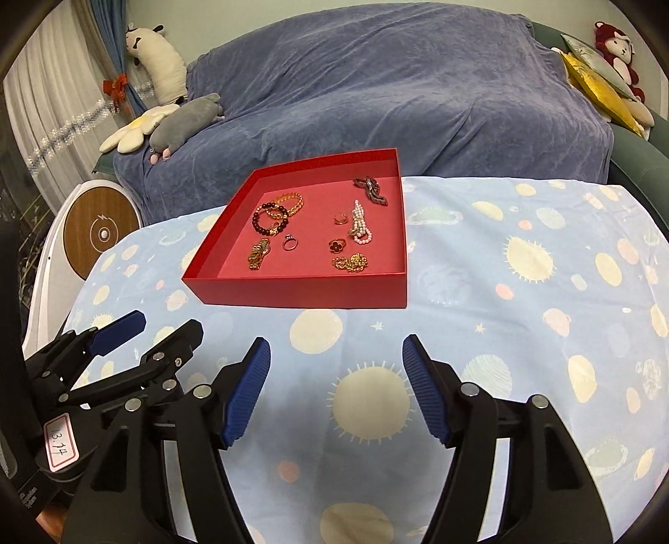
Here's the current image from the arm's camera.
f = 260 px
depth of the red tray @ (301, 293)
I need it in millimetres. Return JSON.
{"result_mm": 232}
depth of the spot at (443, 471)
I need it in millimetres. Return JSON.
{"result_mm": 131}
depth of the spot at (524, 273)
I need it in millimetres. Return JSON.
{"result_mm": 219}
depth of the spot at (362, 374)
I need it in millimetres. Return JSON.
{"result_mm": 199}
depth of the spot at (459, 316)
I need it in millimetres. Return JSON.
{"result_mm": 211}
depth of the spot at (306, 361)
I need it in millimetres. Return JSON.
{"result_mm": 217}
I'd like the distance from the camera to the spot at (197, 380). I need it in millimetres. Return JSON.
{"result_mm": 221}
